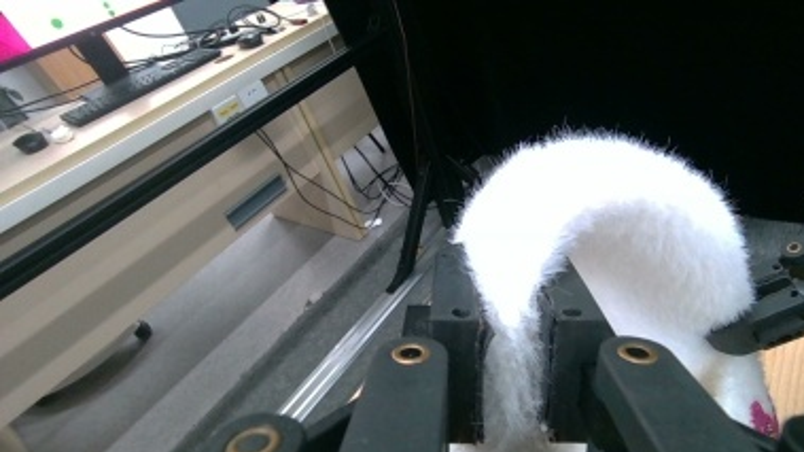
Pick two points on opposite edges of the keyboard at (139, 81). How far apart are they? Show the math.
Physical size ≈ 42.4 cm
Edges: (63, 120), (205, 49)
Size in the image = √((205 - 63)² + (120 - 49)²) = 159 px
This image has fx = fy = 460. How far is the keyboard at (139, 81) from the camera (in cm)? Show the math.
Distance from the camera = focal length × physical size / size in the image = 460 × 42.4 / 159 = 122.7 cm
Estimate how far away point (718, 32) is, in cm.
96.7
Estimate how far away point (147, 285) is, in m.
1.191
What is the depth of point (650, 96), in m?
1.148
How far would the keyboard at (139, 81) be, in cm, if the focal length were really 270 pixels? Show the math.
Distance from the camera = focal length × physical size / size in the image = 270 × 42.4 / 159 = 72.0 cm
